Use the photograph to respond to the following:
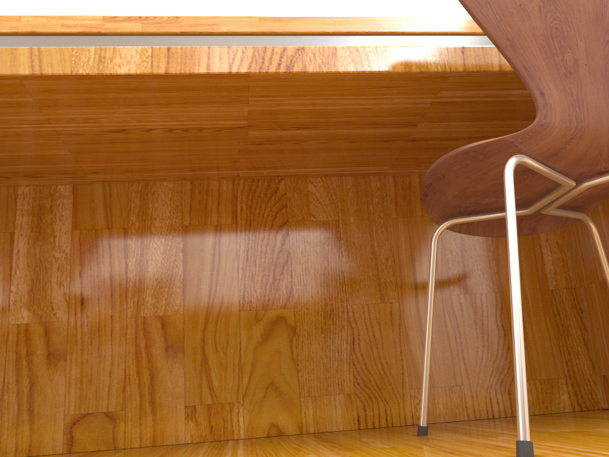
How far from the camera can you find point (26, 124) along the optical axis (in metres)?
0.99

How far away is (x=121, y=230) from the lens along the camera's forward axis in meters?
1.25

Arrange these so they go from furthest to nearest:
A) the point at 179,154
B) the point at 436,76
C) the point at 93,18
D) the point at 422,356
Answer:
the point at 93,18 → the point at 422,356 → the point at 179,154 → the point at 436,76

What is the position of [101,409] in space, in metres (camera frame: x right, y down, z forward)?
(-0.41, 0.36, 1.15)

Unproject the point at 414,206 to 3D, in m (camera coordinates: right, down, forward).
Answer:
(0.26, -0.05, 1.34)

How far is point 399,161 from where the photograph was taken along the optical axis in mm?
1278

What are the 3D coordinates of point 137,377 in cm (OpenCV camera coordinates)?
(-34, 30, 117)

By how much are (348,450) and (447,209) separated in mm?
432

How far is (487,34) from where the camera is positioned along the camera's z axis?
2.53ft

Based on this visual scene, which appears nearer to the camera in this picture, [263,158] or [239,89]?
[239,89]

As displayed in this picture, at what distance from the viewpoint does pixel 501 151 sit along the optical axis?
0.77 meters

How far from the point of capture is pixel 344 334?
1.24 metres

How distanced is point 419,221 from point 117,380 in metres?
0.74

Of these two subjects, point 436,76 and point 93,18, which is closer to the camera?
point 436,76

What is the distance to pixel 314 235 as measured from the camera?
4.25 ft

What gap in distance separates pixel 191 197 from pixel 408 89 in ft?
1.84

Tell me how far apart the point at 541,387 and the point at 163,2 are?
15.0ft

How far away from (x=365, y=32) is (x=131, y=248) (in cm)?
81

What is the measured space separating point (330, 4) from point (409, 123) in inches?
158

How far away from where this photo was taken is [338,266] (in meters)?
1.28

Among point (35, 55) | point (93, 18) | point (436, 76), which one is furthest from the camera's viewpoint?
point (93, 18)

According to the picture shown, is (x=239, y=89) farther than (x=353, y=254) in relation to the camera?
No

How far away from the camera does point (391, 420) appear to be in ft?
3.93
